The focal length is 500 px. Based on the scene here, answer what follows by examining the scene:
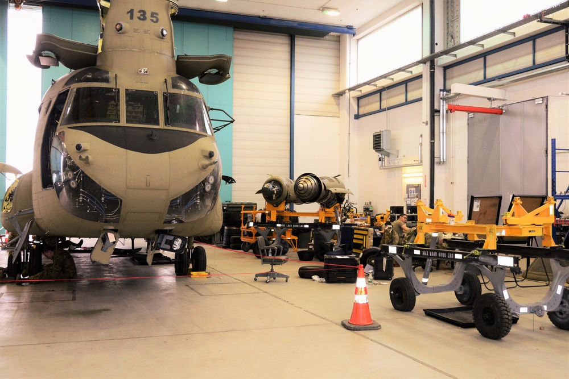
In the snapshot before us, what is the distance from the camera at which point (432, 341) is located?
5.12m

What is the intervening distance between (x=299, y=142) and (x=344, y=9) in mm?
6129

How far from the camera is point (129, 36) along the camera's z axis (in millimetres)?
7523

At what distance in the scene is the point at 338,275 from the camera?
9.08 meters

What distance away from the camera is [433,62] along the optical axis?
17.2 metres

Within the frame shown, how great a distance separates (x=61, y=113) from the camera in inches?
273

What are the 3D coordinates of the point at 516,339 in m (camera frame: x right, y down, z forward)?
(2.46, 1.60, 5.29)

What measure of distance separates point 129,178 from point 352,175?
17476mm

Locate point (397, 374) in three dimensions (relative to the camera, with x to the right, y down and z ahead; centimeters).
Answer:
(92, 152, 407)

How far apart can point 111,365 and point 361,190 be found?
749 inches

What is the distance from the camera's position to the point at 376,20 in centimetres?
2084

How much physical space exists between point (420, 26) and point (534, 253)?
14314 millimetres

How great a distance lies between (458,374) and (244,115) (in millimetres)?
18975

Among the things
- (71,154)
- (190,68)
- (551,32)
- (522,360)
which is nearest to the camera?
(522,360)

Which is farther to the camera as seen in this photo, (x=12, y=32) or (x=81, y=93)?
(x=12, y=32)

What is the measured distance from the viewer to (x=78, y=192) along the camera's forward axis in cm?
600

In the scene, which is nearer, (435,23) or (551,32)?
(551,32)

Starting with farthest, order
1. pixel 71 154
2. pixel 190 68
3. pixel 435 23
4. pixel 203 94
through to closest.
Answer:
1. pixel 203 94
2. pixel 435 23
3. pixel 190 68
4. pixel 71 154

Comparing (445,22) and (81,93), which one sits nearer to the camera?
(81,93)

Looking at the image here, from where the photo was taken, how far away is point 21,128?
1958cm

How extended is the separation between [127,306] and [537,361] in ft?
16.3

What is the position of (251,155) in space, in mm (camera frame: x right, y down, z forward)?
(-1459, -1497, 22219)

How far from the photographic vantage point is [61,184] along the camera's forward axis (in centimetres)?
621
